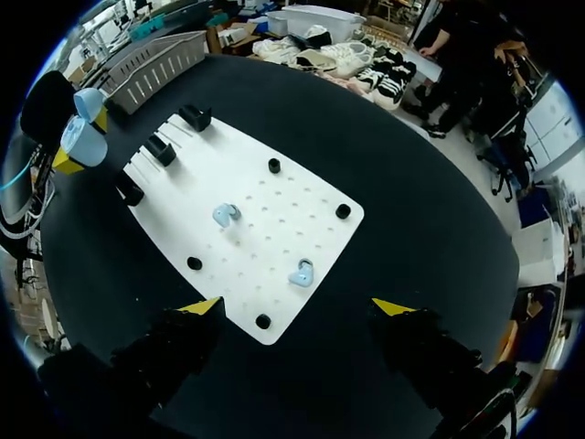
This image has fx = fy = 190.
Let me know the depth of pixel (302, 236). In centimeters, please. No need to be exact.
17 centimeters
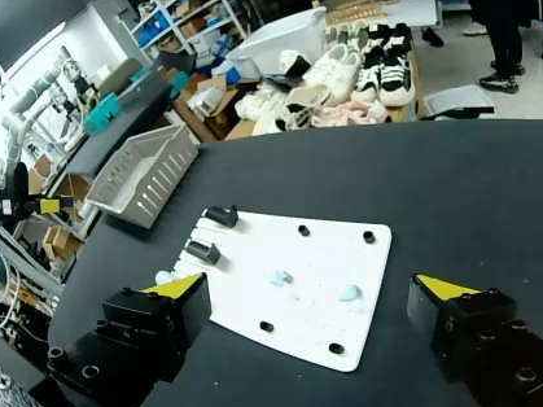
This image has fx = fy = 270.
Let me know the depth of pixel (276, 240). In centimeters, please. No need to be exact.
34 centimeters
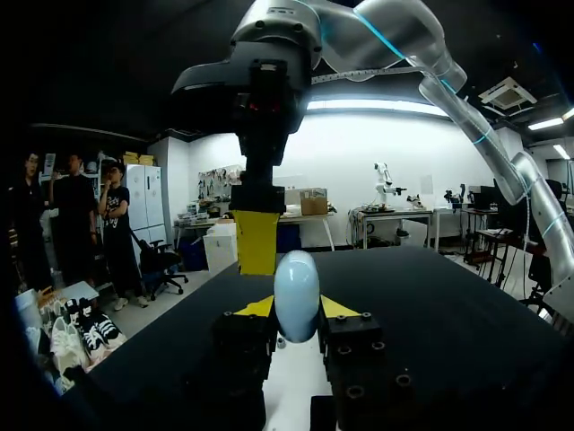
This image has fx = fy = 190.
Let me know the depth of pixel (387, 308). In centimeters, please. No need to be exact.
28 centimeters
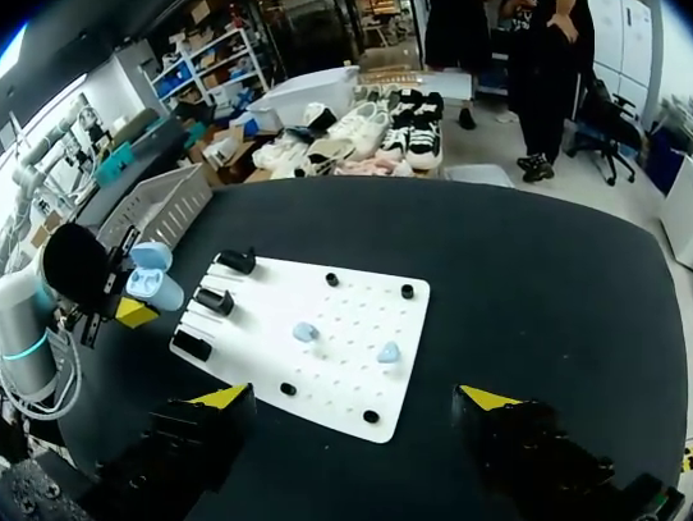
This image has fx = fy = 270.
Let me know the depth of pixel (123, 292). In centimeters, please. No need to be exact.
42 centimeters
